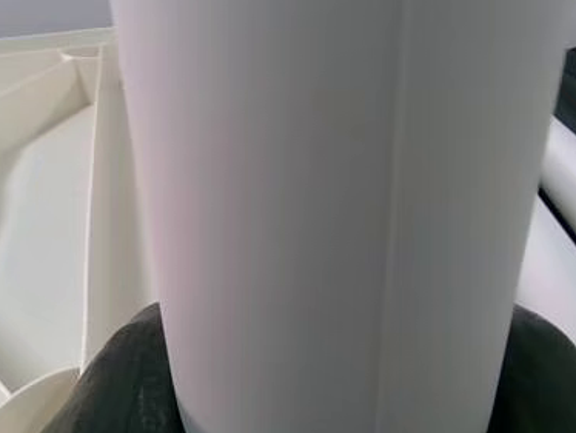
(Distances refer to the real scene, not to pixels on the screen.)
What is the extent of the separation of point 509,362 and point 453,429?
1.1 centimetres

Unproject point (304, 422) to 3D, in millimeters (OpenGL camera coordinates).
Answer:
(1, -19, -57)

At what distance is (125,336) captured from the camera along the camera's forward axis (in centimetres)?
6.9

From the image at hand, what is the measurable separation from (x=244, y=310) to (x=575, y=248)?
9.29 inches

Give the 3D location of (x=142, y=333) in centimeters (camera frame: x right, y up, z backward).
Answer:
(-1.6, -1.3, -6.9)

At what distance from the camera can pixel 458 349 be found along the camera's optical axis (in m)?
0.06

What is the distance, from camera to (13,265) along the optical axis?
0.800 feet

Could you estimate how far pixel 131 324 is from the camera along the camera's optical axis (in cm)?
7.2

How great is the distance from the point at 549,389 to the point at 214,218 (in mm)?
38

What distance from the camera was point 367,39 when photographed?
5.3cm

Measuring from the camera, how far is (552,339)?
6.8 centimetres

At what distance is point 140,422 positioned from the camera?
2.35 inches

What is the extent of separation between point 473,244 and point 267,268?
1.8 cm

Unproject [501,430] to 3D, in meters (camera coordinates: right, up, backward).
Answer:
(0.022, -0.023, -0.065)

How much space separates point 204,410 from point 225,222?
20 mm

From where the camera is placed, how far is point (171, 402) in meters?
0.06

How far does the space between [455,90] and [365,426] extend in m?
0.03

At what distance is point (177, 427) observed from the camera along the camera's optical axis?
6.3cm
